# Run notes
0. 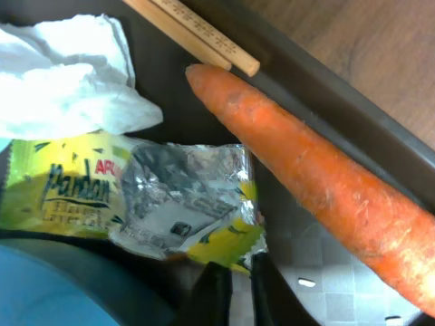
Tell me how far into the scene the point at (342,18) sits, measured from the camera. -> 11.7 cm
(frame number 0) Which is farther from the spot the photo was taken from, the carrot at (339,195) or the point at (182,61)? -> the point at (182,61)
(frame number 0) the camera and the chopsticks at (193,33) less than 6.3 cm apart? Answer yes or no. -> no
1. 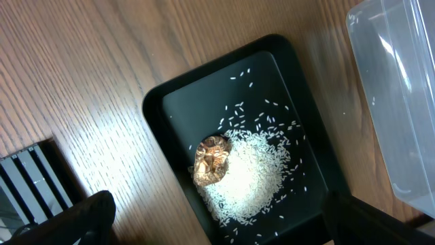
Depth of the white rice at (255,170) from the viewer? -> 30.3 cm
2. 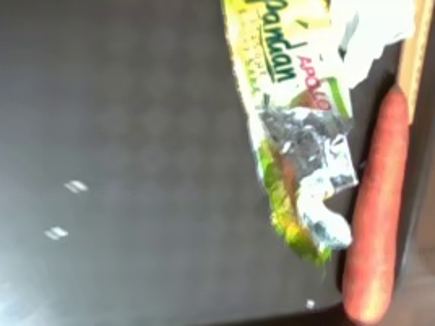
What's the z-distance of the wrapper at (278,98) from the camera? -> 24.8 cm
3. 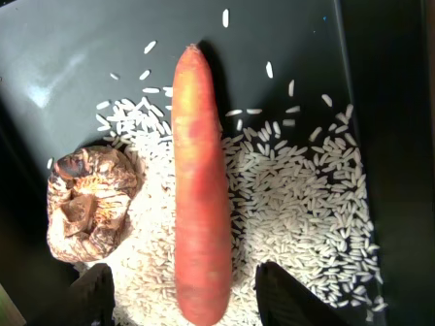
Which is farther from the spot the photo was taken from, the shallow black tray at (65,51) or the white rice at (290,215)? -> the white rice
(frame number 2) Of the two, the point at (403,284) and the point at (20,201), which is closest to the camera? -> the point at (20,201)
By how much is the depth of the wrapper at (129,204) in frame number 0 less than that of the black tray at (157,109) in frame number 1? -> 14.2 cm
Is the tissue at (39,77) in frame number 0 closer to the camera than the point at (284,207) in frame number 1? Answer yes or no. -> yes
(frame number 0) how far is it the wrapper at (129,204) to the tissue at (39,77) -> 6.5 cm
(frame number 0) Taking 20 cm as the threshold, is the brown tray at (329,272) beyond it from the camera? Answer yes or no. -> no
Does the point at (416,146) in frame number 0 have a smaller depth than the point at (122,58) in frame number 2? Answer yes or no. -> yes
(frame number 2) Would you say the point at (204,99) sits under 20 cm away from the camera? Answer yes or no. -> no
